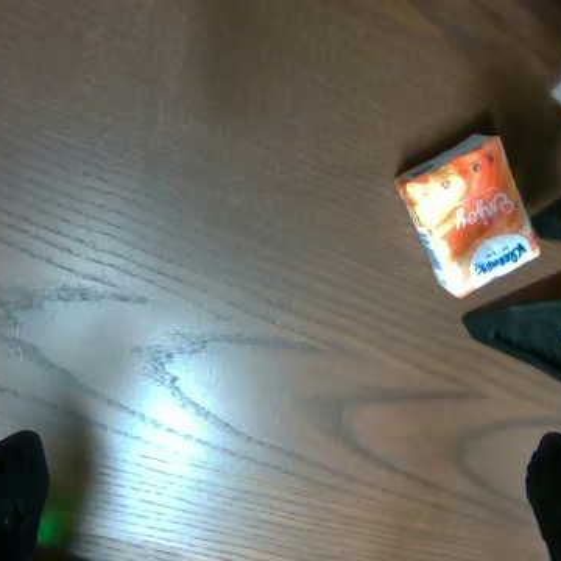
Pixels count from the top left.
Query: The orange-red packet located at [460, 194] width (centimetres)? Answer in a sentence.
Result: The width of the orange-red packet located at [460, 194] is 5.5 centimetres.
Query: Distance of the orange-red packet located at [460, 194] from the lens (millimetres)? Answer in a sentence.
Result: The camera sees the orange-red packet located at [460, 194] at a depth of 260 millimetres.
